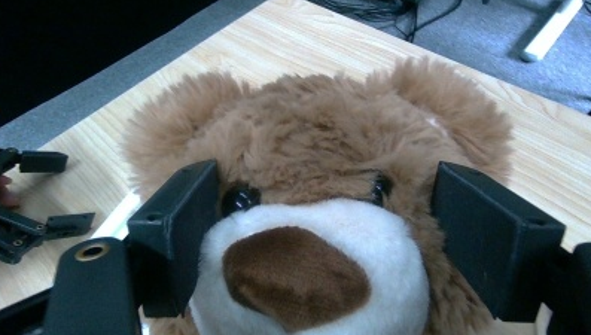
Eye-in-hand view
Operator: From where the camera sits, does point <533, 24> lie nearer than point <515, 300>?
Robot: No
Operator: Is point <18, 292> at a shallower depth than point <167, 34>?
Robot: Yes
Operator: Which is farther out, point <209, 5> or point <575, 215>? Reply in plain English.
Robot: Point <209, 5> is further.
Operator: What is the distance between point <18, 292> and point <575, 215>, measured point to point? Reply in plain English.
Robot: Best guess: 0.51 meters.
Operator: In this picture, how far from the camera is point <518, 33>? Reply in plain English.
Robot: Depth: 1.43 meters.
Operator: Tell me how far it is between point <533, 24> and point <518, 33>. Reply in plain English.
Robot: They're about 0.11 meters apart.
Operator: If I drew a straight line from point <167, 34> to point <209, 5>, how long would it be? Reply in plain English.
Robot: They're about 0.25 meters apart.
